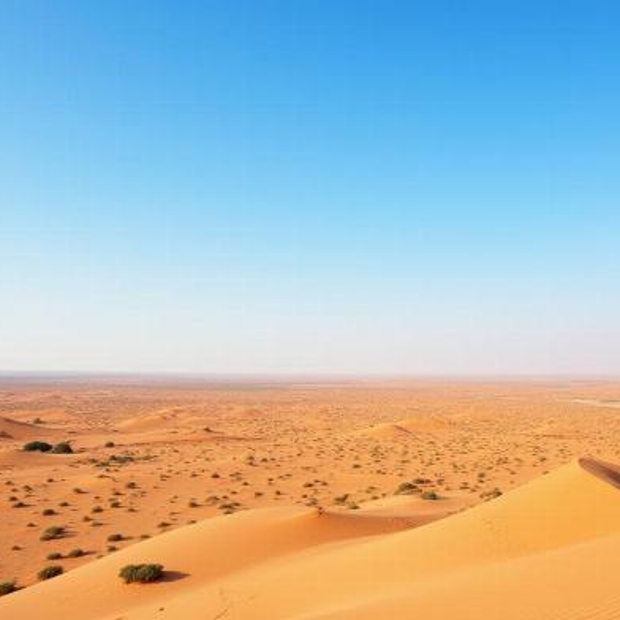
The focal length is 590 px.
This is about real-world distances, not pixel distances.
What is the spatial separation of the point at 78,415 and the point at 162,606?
66957 millimetres

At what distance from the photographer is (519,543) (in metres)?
12.4

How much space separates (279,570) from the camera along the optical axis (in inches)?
521

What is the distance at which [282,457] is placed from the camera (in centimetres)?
3762

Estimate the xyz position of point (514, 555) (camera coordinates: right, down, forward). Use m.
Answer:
(4.29, 5.18, 11.71)

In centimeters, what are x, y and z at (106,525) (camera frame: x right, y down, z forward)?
(-731, 791, 2162)

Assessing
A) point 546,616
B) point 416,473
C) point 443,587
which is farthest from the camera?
point 416,473

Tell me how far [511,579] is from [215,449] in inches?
1379

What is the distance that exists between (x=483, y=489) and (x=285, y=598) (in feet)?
57.3

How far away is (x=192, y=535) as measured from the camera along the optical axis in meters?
16.7

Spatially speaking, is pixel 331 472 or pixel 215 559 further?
pixel 331 472

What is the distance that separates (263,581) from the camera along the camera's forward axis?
40.6ft

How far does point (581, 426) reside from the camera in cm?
5300

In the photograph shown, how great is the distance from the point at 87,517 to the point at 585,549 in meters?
18.7

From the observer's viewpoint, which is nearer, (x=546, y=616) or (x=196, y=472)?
(x=546, y=616)

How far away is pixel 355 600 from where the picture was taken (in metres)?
9.48

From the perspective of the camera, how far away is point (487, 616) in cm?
616

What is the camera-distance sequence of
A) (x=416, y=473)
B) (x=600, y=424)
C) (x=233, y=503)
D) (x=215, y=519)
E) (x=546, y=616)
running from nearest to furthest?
(x=546, y=616), (x=215, y=519), (x=233, y=503), (x=416, y=473), (x=600, y=424)

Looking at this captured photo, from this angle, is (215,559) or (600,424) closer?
(215,559)

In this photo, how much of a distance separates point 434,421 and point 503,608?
50437 mm

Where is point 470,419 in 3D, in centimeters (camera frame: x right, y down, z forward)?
(1763, 1221, 6261)

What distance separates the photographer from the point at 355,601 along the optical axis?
9.24 m

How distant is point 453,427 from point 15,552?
140 ft
